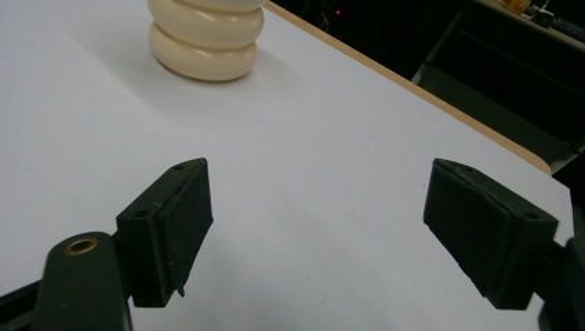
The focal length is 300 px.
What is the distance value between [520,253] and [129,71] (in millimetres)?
298

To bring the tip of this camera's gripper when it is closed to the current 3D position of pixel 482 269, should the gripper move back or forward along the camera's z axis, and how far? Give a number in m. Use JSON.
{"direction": "back", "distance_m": 0.037}

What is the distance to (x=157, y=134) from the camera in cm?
22.0

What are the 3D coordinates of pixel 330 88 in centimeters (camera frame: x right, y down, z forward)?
(4.4, -8.7, 34.3)

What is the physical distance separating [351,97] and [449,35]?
138.0 cm

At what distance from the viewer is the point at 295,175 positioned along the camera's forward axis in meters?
0.229

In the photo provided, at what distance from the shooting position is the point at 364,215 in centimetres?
22.0

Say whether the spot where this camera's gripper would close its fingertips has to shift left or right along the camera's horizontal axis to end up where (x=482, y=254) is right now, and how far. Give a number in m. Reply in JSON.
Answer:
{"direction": "right", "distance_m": 0.040}

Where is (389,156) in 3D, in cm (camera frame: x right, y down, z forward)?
(9.2, -0.8, 28.2)

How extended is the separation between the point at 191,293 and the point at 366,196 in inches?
5.65

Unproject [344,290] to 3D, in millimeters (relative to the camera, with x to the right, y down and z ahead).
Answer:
(31, 73, 175)

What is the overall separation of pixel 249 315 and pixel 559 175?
5.804 ft

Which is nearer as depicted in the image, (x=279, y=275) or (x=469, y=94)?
(x=279, y=275)

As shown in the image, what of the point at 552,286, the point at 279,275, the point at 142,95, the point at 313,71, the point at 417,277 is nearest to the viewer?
the point at 552,286

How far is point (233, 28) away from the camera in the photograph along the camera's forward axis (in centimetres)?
24.9

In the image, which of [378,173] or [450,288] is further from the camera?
[378,173]

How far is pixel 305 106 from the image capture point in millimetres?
302

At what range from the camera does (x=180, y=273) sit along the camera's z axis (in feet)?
0.250

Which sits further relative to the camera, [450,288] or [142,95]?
[142,95]

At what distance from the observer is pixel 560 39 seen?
831 mm

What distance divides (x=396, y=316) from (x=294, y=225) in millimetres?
80

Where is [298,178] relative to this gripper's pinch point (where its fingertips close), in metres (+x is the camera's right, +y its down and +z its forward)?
(-0.004, 0.004, 0.116)

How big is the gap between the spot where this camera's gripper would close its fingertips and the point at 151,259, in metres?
0.063

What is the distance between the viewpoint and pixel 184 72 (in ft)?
0.887

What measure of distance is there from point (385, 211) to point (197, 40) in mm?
206

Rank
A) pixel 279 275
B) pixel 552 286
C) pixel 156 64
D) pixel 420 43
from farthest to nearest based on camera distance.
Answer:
pixel 420 43, pixel 156 64, pixel 279 275, pixel 552 286

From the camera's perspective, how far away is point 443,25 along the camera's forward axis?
166.4 centimetres
